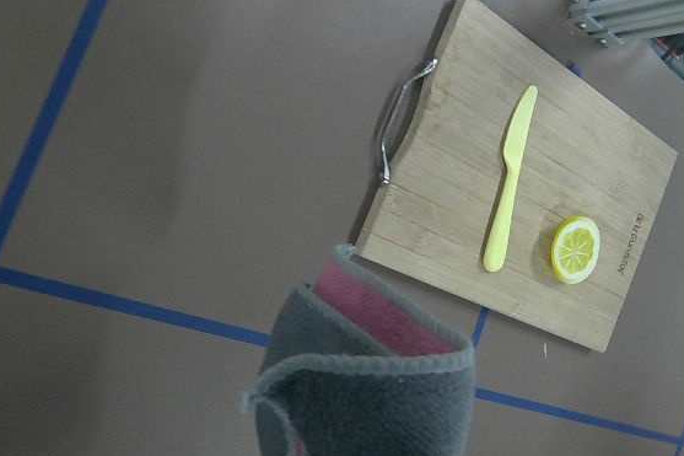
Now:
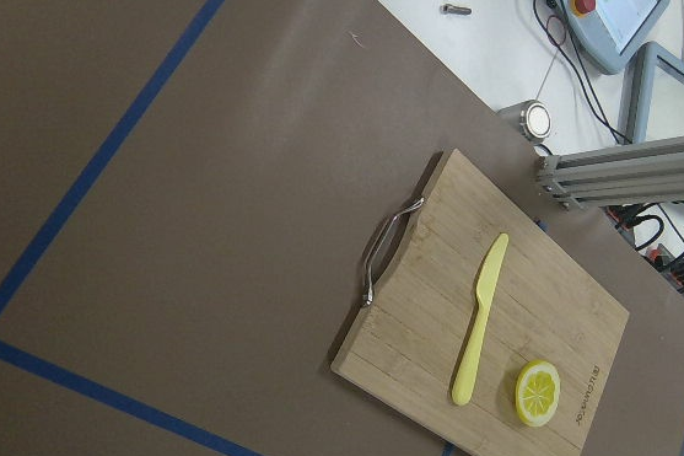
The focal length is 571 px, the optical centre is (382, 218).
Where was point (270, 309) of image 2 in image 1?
[283, 201]
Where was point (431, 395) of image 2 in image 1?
[461, 265]
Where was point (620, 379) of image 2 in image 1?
[667, 222]
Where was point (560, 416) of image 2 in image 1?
[601, 268]
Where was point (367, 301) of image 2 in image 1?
[385, 180]
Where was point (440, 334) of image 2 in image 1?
[466, 204]
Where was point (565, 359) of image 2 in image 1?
[605, 211]
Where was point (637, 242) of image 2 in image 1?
out of view
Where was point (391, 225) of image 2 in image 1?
[402, 95]
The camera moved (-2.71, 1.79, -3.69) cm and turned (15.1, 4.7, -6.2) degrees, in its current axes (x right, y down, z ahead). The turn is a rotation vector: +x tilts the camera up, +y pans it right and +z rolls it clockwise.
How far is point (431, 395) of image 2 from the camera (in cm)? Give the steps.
Same point in image 1: (461, 265)
Lens distortion: small
Corrected for the turn = (461, 265) rotated by (-15.1, -4.7, 6.2) degrees = (403, 429)
Shift in y = 429 - 395 = 34 px
Pixels from centre = 429 - 218 = 211 px
Depth = (focal length · move down - pixels from centre · move ahead) / shift = (571 · 1.79 - 211 · (-3.69)) / 34 = (1022.09 - (-778.59)) / 34 = 1800.68 / 34 = 53.0 cm
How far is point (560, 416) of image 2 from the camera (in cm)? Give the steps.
Same point in image 1: (601, 268)
Lens distortion: small
Corrected for the turn = (601, 268) rotated by (-15.1, -4.7, 6.2) degrees = (546, 446)
Shift in y = 446 - 416 = 30 px
Pixels from centre = 446 - 218 = 228 px
Depth = (focal length · move down - pixels from centre · move ahead) / shift = (571 · 1.79 - 228 · (-3.69)) / 30 = (1022.09 - (-841.32)) / 30 = 1863.41 / 30 = 62.1 cm
